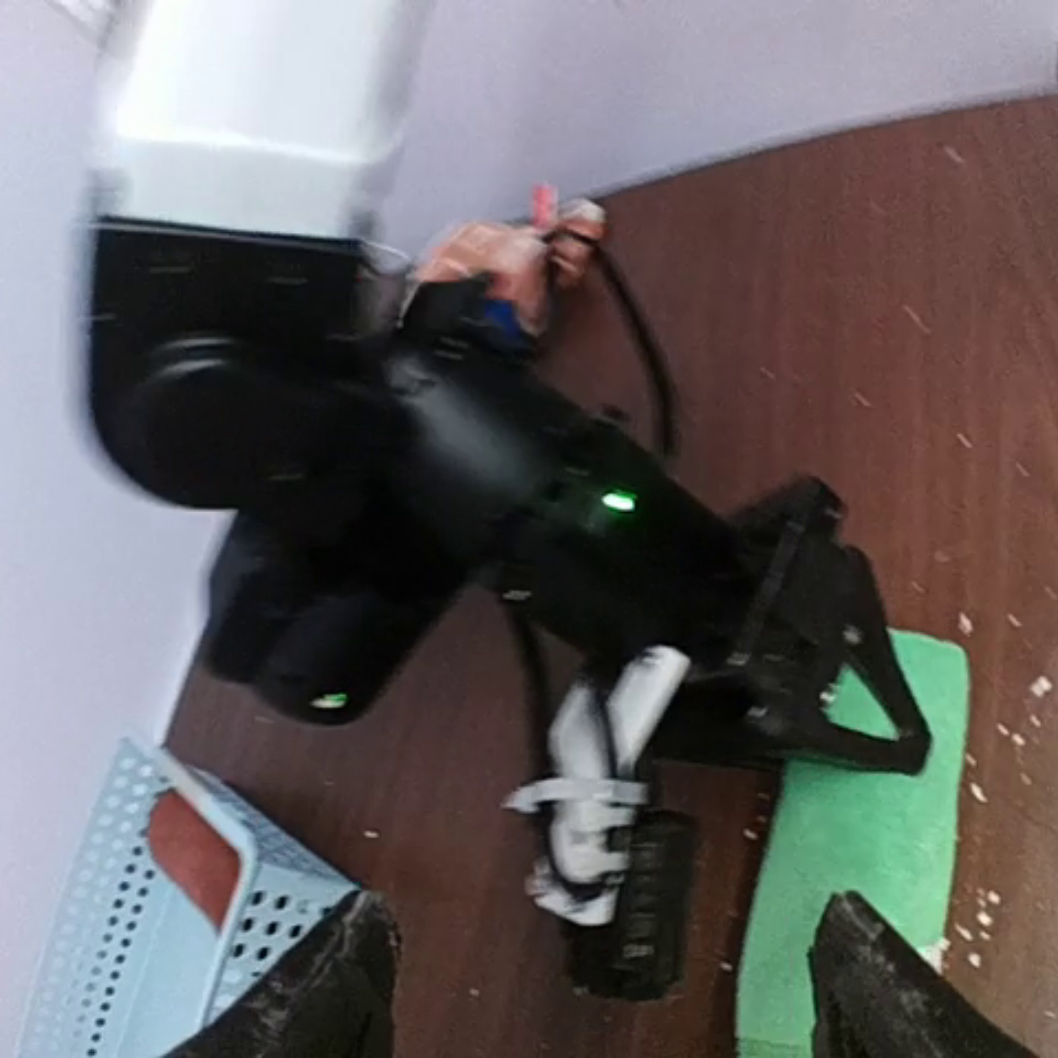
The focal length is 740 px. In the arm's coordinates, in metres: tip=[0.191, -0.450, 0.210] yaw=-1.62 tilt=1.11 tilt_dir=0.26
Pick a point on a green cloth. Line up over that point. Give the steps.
Green cloth: at (865, 832)
Spot straight below the gripper: (872, 957)
Gap right in the image ≈ 0.012 m
Gap up in the image ≈ 0.037 m
Image right, in the arm's axes = (cos(yaw), sin(yaw)) = (cos(-1.62), sin(-1.62)) = (-0.049, -0.999)
Image up, in the arm's axes = (-sin(yaw), cos(yaw)) = (0.999, -0.049)
Move = gap right × image right + gap up × image up = 0.012 × (-0.049, -0.999) + 0.037 × (0.999, -0.049) = (0.036, -0.014) m
Target = tip + move = (0.191, -0.450) + (0.036, -0.014) = (0.227, -0.464) m
Distance to move = √(0.036² + (-0.014)²) = 0.039 m
Already lined up (within 0.02 m)? 0.039 ≥ 0.02, so no
